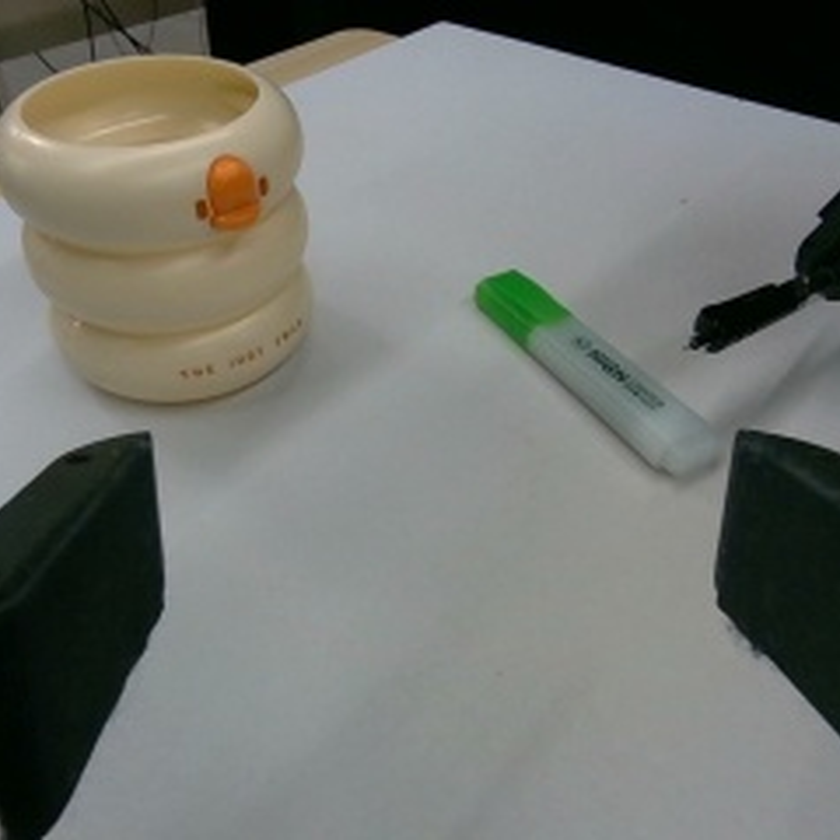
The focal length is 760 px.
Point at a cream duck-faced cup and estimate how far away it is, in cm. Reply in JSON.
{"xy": [148, 148], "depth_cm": 22.3}
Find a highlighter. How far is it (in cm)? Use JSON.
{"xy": [656, 425], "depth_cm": 26.0}
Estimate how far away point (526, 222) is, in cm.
38.8
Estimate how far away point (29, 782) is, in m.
0.068
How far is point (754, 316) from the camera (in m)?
0.269
